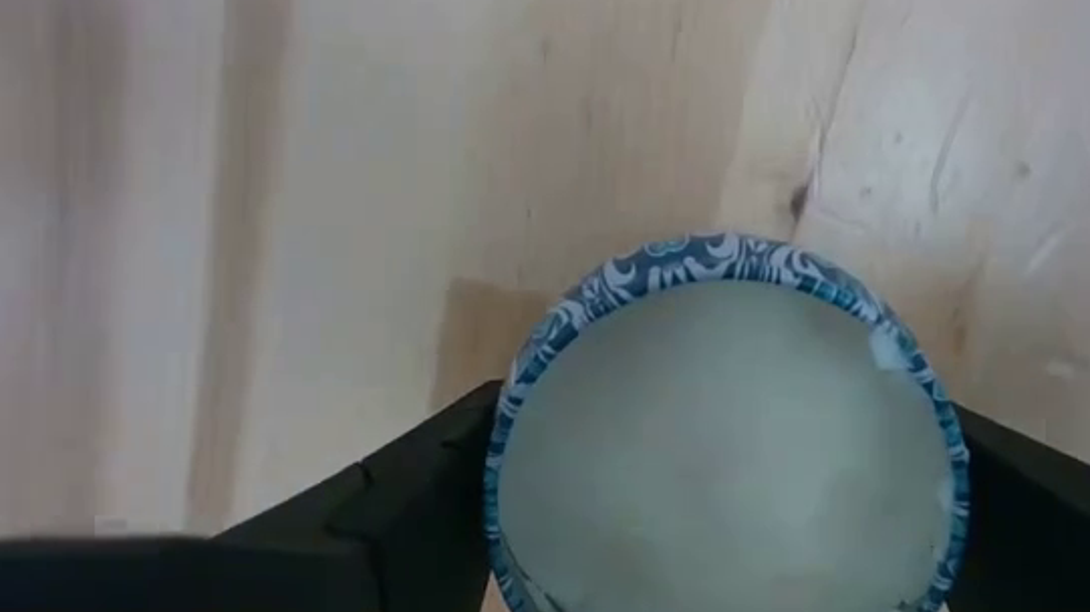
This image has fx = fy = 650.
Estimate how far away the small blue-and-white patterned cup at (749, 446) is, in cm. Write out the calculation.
Actual size ≈ 5.7 cm
Edges: (488, 446), (966, 446)
Size in the image = 966 − 488 = 478 px
Distance from the camera = focal length × actual size ÷ size in the image = 650 × 5.7 ÷ 478 = 7.8 cm
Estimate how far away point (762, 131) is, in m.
0.107
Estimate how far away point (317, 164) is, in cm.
11.2
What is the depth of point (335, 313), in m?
0.116
